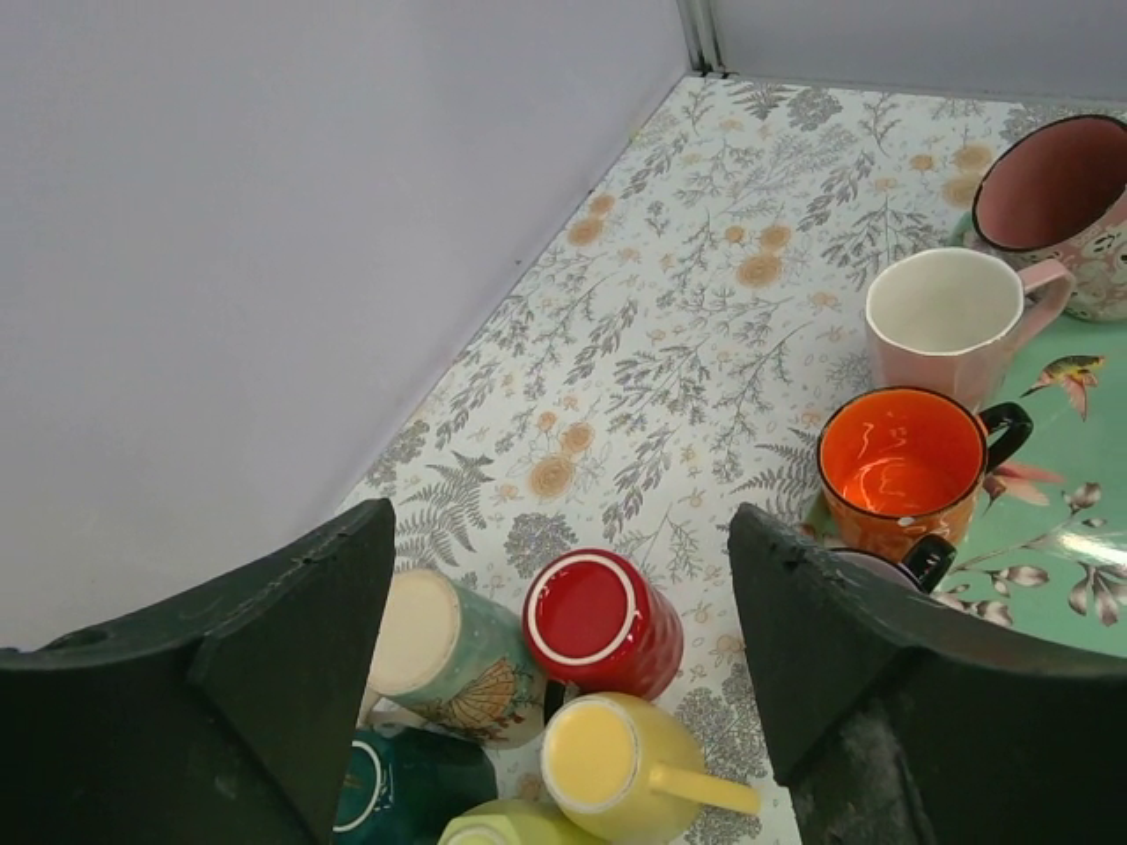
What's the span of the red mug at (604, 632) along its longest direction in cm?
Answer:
11.4
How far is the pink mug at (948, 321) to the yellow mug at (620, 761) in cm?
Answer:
33.2
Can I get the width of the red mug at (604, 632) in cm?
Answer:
7.9
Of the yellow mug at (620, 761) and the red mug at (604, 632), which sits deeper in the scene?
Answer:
red mug
